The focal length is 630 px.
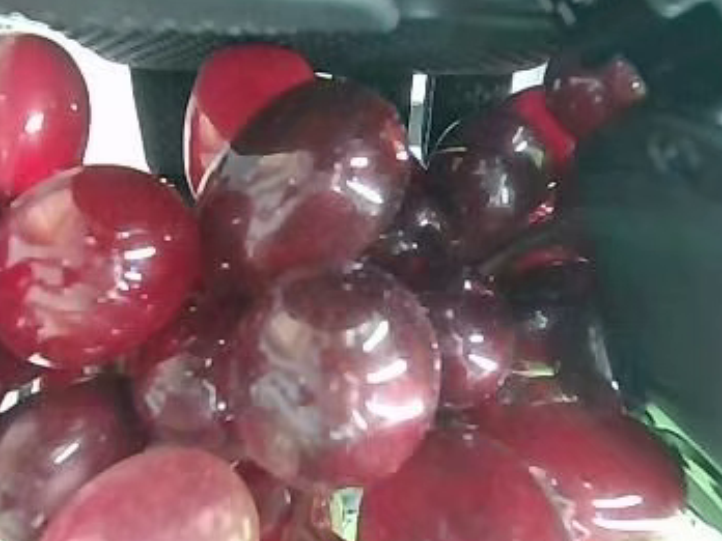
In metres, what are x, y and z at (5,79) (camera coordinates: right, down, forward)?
(-0.038, -0.020, 0.064)

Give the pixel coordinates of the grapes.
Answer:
[239, 365]

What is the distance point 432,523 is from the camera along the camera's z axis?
5.4cm

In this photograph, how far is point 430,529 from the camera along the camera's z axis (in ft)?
0.176

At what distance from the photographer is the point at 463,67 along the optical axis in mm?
66

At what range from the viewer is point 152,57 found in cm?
7.5

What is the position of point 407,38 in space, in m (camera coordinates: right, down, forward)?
(0.004, -0.022, 0.059)

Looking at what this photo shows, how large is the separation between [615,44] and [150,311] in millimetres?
48

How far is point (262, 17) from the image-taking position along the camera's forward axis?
51 millimetres

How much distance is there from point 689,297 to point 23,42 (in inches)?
2.87

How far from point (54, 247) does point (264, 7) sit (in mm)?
29

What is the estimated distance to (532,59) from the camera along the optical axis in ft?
0.207

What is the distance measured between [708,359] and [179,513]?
0.050 meters

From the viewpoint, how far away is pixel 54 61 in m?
0.067

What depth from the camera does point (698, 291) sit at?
59mm
